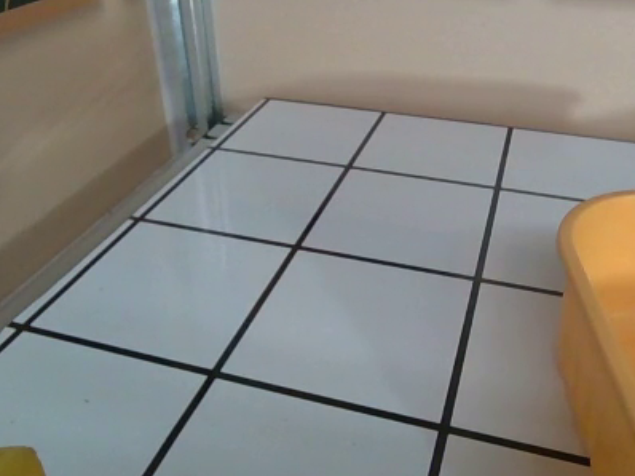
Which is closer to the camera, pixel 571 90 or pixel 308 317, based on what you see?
pixel 308 317

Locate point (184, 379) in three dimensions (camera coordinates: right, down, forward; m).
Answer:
(-0.056, 0.060, 0.269)

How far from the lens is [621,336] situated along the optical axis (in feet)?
0.90

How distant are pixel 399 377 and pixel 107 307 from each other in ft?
0.48

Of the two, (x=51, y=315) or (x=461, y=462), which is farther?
(x=51, y=315)

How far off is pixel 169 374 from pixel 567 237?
0.565 feet

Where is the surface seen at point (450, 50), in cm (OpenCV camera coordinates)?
(10.0, -14.1, 47.1)

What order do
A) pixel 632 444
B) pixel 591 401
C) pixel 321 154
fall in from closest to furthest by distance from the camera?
1. pixel 632 444
2. pixel 591 401
3. pixel 321 154

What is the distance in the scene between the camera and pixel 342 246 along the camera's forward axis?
0.35 metres

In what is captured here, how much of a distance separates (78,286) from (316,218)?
0.14m

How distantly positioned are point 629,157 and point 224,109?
33.1 centimetres

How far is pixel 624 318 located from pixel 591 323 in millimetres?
98

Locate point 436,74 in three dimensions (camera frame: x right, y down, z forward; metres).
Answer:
(0.092, -0.126, 0.484)

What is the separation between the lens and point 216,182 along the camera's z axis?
0.41m

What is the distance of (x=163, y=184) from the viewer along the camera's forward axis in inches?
16.39

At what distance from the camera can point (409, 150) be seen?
0.45m

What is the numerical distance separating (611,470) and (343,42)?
38.3 cm

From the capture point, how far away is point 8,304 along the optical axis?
32.7cm

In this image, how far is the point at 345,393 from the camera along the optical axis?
10.23 inches

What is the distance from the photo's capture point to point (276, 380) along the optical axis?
267 mm

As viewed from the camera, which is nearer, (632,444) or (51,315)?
(632,444)

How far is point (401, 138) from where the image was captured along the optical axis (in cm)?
46.6

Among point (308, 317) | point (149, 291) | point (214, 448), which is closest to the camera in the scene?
point (214, 448)
